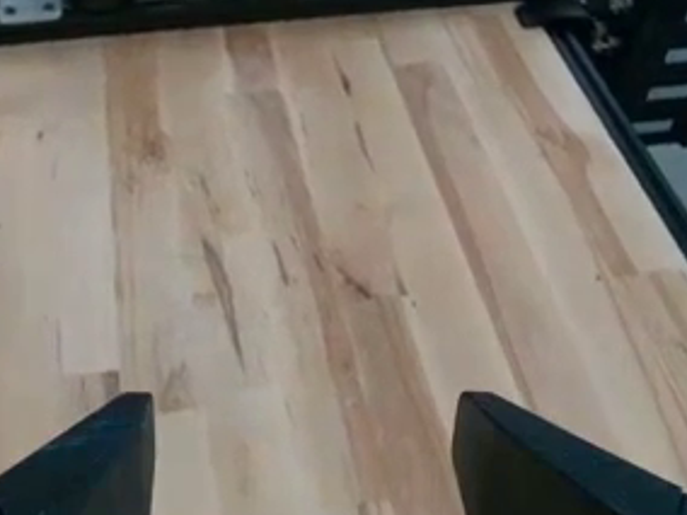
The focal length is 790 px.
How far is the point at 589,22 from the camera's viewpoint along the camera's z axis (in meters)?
0.696

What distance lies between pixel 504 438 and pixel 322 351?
0.366m

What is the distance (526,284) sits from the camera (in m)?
0.506

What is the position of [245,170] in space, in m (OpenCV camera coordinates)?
(-0.070, -0.060, 0.547)

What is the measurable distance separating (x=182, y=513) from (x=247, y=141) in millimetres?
279

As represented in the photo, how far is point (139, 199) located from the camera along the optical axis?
520 mm

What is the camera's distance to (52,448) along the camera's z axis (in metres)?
0.081

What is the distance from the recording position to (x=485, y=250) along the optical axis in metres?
0.521

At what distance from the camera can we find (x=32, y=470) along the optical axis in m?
0.075

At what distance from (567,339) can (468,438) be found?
1.274 feet

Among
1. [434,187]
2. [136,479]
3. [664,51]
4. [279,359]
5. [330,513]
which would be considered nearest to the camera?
[136,479]

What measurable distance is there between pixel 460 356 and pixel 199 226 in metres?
0.185

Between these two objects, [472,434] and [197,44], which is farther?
[197,44]

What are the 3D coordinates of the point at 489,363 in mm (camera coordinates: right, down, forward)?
(83, 62, 464)

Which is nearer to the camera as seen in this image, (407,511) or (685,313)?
(407,511)

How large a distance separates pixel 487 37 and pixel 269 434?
403 mm

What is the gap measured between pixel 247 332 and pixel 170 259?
7.4cm

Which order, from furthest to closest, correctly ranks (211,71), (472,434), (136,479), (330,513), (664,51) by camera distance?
(664,51) → (211,71) → (330,513) → (472,434) → (136,479)

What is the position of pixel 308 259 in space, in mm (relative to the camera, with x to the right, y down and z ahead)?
(-24, 2, 500)

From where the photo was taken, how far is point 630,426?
0.448 m

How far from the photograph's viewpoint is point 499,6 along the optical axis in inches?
27.57

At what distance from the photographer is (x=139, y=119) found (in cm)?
57.0

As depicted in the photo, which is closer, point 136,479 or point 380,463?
point 136,479
